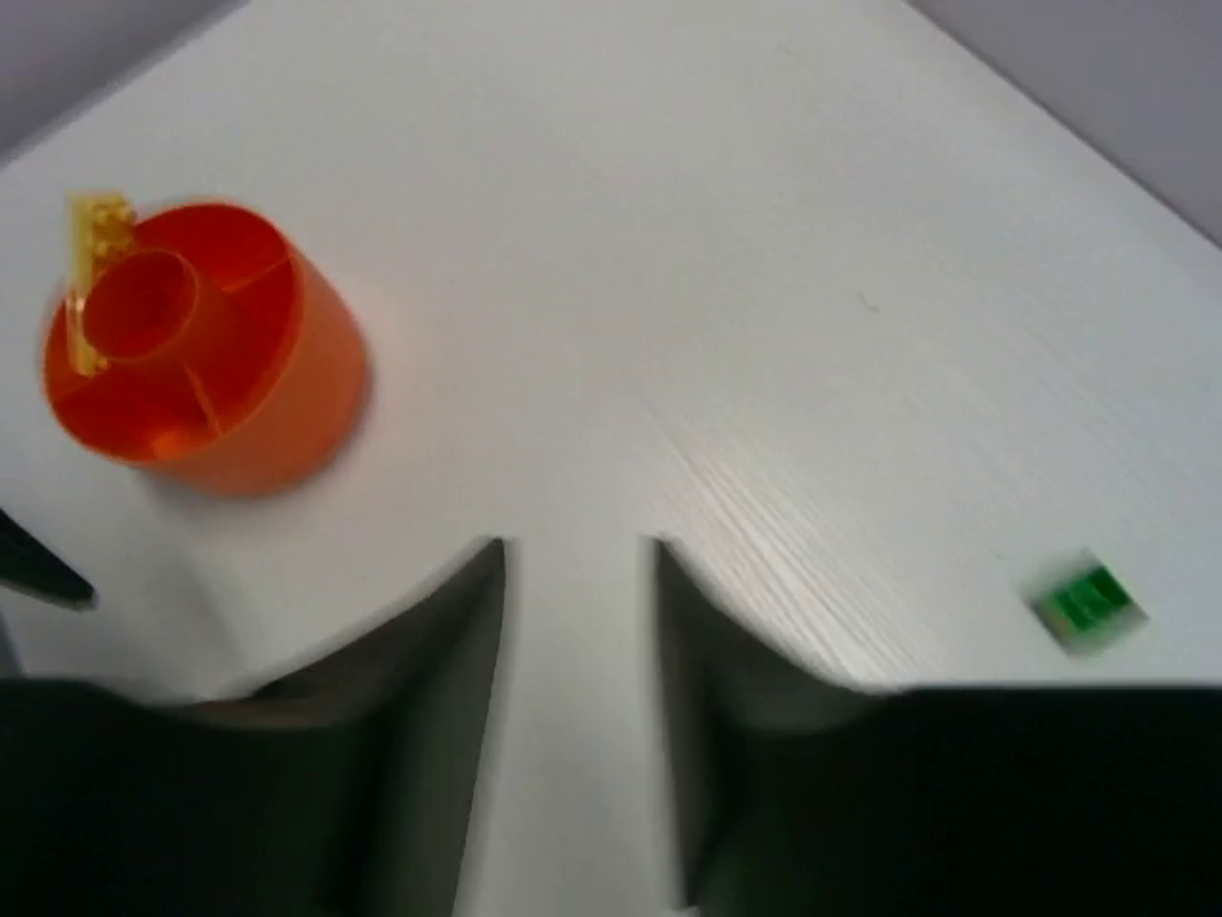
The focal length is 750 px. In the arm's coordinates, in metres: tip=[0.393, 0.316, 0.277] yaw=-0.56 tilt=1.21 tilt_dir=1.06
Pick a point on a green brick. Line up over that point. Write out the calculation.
Green brick: at (1085, 598)
Going straight down, the gripper lands at: (665, 656)
Error right in the picture ≈ 0.210 m
Error up in the picture ≈ 0.024 m
Picture right, in the arm's axes = (cos(yaw), sin(yaw)) = (cos(-0.56), sin(-0.56)) = (0.847, -0.531)
Picture up, in the arm's axes = (-sin(yaw), cos(yaw)) = (0.531, 0.847)
Move = error right × picture right + error up × picture up = 0.210 × (0.847, -0.531) + 0.024 × (0.531, 0.847) = (0.191, -0.091) m
Goal = tip + move = (0.393, 0.316) + (0.191, -0.091) = (0.584, 0.225) m
Distance to move = √(0.191² + (-0.091)²) = 0.212 m
Lined up before the move (within 0.02 m)? 0.212 ≥ 0.02, so no
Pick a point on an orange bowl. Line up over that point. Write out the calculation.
Orange bowl: at (287, 383)
Going straight down, the gripper lands at: (665, 656)
Error right in the picture ≈ -0.183 m
Error up in the picture ≈ 0.127 m
Picture right, in the arm's axes = (cos(yaw), sin(yaw)) = (cos(-0.56), sin(-0.56)) = (0.847, -0.531)
Picture up, in the arm's axes = (-sin(yaw), cos(yaw)) = (0.531, 0.847)
Move = error right × picture right + error up × picture up = -0.183 × (0.847, -0.531) + 0.127 × (0.531, 0.847) = (-0.088, 0.205) m
Goal = tip + move = (0.393, 0.316) + (-0.088, 0.205) = (0.305, 0.521) m
Distance to move = √((-0.088)² + 0.205²) = 0.223 m
Lined up before the move (within 0.02 m)? 0.223 ≥ 0.02, so no
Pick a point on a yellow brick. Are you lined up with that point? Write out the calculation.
Yellow brick: at (90, 258)
Going straight down, the gripper lands at: (665, 656)
Error right in the picture ≈ -0.283 m
Error up in the picture ≈ 0.190 m
Picture right, in the arm's axes = (cos(yaw), sin(yaw)) = (cos(-0.56), sin(-0.56)) = (0.847, -0.531)
Picture up, in the arm's axes = (-sin(yaw), cos(yaw)) = (0.531, 0.847)
Move = error right × picture right + error up × picture up = -0.283 × (0.847, -0.531) + 0.190 × (0.531, 0.847) = (-0.139, 0.311) m
Goal = tip + move = (0.393, 0.316) + (-0.139, 0.311) = (0.254, 0.627) m
Distance to move = √((-0.139)² + 0.311²) = 0.341 m
Lined up (within 0.02 m)? 0.341 ≥ 0.02, so no
